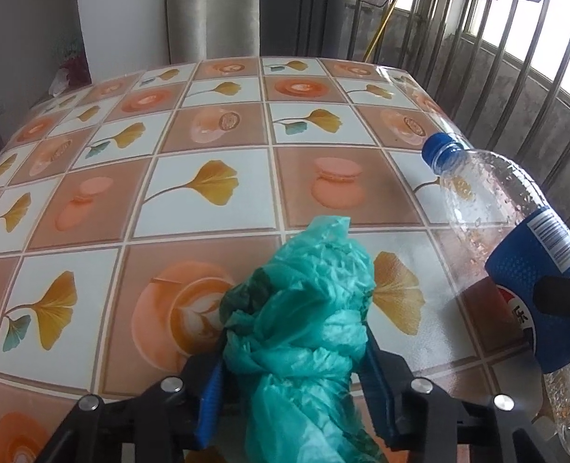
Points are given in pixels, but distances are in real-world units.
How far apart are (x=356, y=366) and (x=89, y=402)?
88mm

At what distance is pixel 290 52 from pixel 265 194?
0.834 m

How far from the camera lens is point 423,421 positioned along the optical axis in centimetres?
5.6

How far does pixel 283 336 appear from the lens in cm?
8.3

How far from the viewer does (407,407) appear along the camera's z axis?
6.4 centimetres

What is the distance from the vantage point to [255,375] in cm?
8.0

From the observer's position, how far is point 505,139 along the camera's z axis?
2.652 ft

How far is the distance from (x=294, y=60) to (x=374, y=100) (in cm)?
17.8

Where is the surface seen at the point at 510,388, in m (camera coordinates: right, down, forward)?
(0.128, 0.084, 0.107)

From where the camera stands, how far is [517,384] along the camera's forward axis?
108mm

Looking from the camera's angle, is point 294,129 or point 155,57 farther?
point 155,57

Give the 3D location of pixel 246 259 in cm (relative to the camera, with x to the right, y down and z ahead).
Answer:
(-2.2, 1.5, 15.9)

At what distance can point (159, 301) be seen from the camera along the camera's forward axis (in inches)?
5.46

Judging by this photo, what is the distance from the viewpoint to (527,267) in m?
0.107

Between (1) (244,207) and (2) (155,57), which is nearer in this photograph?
(1) (244,207)

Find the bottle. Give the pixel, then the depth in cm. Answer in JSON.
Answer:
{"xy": [522, 274], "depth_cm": 10.9}

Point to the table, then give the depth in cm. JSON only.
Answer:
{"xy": [207, 199], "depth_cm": 19.0}

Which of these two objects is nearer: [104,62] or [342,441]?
[342,441]

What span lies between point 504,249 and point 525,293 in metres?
0.026
